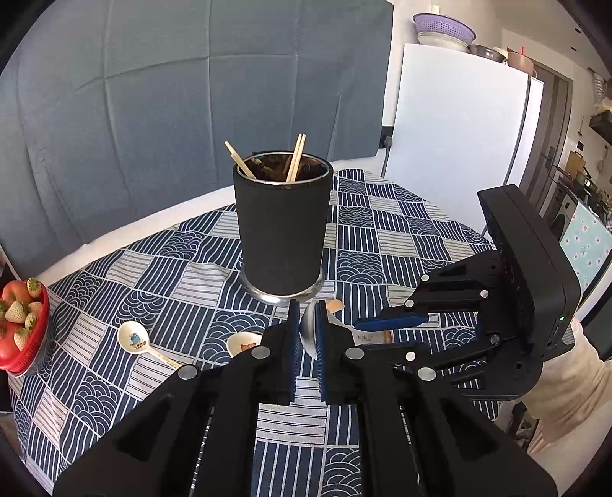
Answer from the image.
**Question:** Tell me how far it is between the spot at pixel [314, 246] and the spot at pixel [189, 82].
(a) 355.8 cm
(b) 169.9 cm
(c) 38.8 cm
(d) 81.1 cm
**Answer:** c

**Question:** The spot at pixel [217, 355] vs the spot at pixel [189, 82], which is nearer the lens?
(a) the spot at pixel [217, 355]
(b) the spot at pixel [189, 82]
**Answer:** a

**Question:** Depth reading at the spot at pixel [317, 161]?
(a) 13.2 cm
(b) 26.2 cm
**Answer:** b

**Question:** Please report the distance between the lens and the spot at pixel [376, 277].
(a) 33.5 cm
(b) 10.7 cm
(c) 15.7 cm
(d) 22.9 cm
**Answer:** a

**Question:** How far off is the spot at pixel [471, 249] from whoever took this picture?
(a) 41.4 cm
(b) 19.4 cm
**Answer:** a

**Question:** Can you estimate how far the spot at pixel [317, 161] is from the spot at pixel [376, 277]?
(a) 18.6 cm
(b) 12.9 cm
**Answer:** a

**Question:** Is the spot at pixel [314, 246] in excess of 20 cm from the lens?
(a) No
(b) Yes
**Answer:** b

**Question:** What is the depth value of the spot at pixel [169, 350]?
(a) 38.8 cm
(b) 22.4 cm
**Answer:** b

